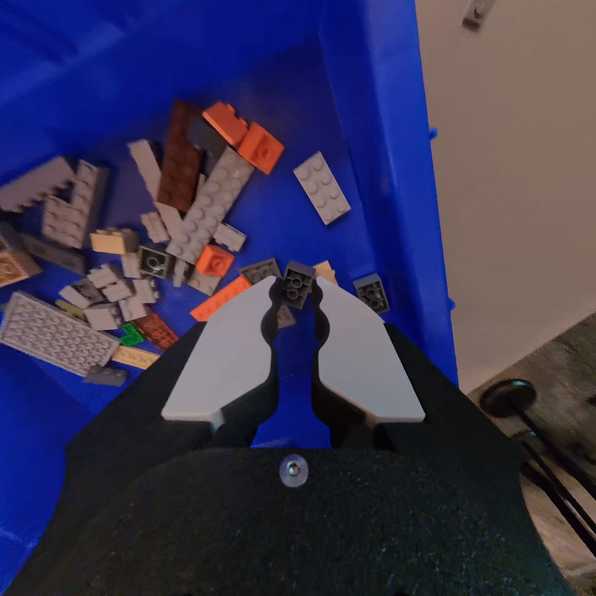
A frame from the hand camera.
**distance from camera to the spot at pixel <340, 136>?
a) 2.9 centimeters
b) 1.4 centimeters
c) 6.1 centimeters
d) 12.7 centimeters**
d

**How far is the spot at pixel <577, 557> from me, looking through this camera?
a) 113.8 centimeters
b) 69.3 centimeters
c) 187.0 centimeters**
c

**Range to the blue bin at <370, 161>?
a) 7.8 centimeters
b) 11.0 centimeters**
b

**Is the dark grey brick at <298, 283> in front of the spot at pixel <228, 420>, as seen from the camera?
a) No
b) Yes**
a

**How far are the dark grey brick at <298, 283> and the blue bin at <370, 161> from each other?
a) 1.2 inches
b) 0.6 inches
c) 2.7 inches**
c

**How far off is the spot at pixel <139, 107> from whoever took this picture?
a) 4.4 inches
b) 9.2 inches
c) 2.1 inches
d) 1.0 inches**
a

